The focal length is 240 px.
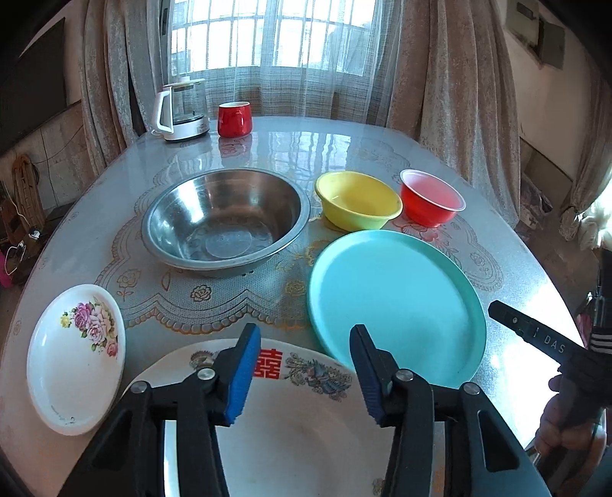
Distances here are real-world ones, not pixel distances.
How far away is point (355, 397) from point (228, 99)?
43.28 inches

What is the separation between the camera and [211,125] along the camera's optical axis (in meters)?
0.588

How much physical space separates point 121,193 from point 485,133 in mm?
1416

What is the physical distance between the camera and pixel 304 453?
12.4 cm

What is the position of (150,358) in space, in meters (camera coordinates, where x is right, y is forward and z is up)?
(-0.132, 0.158, -0.079)

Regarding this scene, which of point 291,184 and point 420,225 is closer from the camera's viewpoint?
point 291,184

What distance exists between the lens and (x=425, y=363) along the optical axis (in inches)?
7.08

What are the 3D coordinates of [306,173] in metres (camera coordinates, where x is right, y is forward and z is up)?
(0.004, 0.391, 0.164)

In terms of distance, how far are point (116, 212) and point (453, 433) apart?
0.448 metres

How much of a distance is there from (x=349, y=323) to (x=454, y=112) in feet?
3.357

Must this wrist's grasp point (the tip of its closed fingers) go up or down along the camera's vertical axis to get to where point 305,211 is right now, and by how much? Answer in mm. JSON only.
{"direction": "up", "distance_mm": 87}

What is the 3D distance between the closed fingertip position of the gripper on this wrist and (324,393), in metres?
0.049

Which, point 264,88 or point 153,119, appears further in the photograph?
point 264,88

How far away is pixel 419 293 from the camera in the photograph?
0.233m

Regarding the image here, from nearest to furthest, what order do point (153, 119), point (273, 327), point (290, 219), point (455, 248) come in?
point (273, 327)
point (290, 219)
point (455, 248)
point (153, 119)

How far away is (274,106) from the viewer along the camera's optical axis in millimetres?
858

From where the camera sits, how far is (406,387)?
6.9cm

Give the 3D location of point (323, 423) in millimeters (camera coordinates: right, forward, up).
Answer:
(13, 131, -105)

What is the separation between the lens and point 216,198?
26.9 cm

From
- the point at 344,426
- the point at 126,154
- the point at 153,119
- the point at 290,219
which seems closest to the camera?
the point at 344,426

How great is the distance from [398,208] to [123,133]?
106.7 cm

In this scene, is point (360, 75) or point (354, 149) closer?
point (354, 149)

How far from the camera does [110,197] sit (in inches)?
12.22

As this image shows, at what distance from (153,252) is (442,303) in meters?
0.292

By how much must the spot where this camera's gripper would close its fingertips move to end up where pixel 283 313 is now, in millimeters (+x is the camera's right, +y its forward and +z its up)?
(-18, 75, -7)

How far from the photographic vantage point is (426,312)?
8.53 inches

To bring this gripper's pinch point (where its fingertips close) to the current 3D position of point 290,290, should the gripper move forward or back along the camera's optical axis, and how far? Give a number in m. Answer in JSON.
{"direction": "forward", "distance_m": 0.092}
